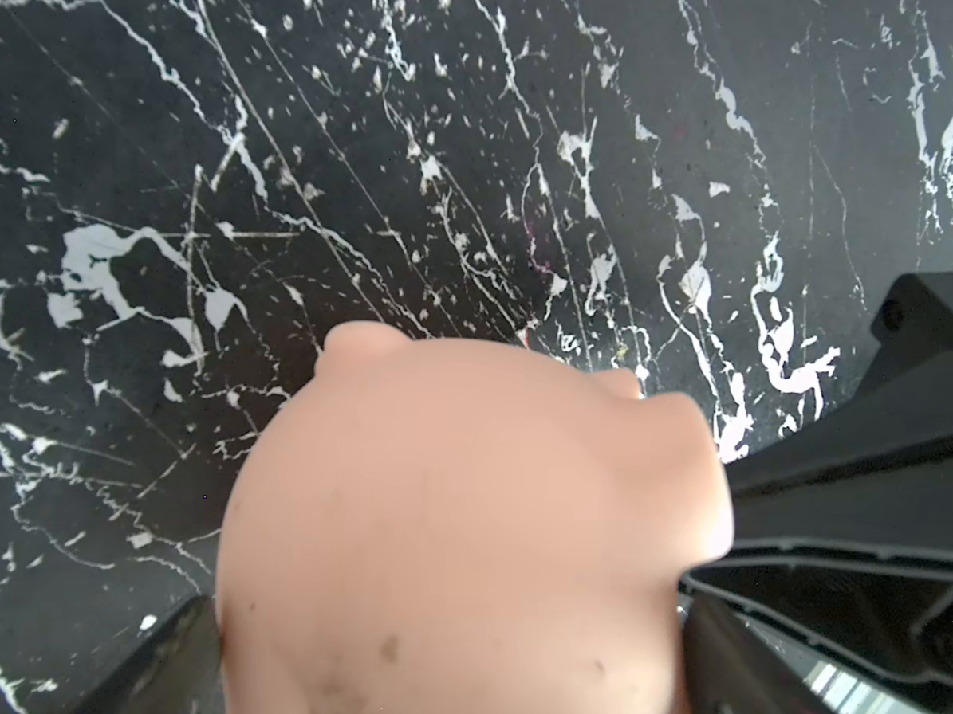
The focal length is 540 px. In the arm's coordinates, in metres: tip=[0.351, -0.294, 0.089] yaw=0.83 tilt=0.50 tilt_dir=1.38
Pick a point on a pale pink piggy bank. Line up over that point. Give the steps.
Pale pink piggy bank: at (474, 508)
Spot straight below the gripper: (455, 627)
Error right in the image ≈ 0.000 m
Error up in the image ≈ 0.027 m
Image right, in the arm's axes = (cos(yaw), sin(yaw)) = (cos(0.83), sin(0.83)) = (0.675, 0.738)
Image up, in the arm's axes = (-sin(yaw), cos(yaw)) = (-0.738, 0.675)
Move = error right * image right + error up * image up = 0.000 * (0.675, 0.738) + 0.027 * (-0.738, 0.675) = (-0.020, 0.018) m
New position = tip + move = (0.351, -0.294) + (-0.020, 0.018) = (0.331, -0.276) m
Distance to move = sqrt((-0.020)^2 + 0.018^2) = 0.027 m
Lined up to begin with (within 0.02 m)? 0.027 >= 0.02, so no
